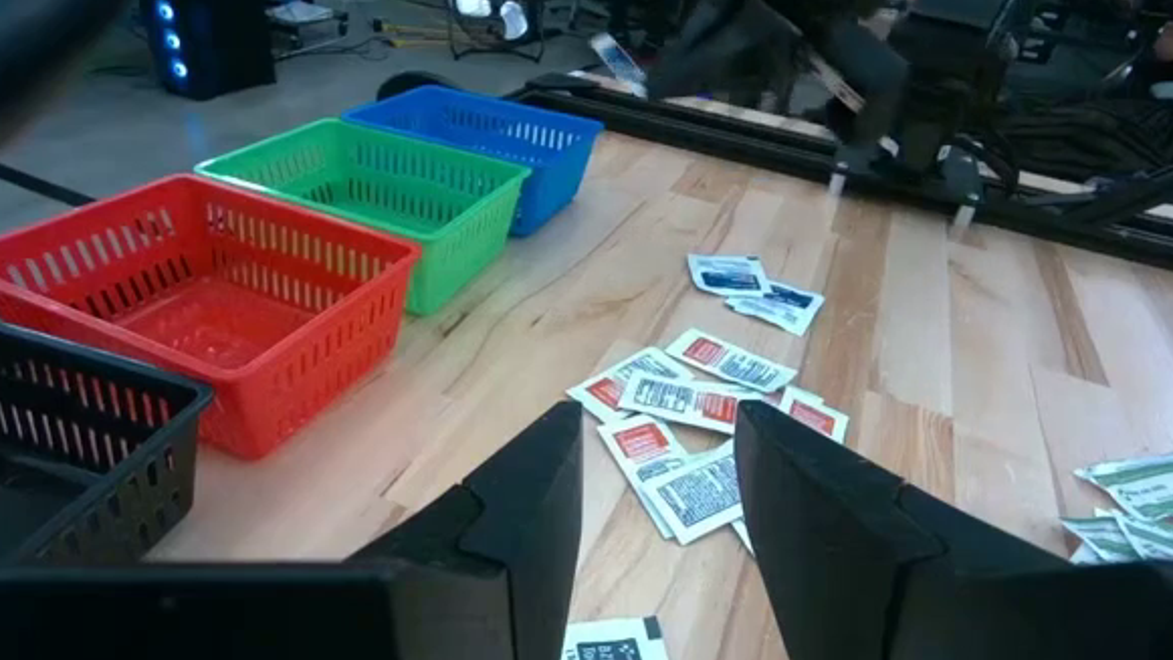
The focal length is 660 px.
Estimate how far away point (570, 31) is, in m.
4.42
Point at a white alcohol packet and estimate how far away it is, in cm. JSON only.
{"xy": [705, 352], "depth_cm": 35.3}
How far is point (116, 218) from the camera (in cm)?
30.8
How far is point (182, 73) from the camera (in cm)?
305.9
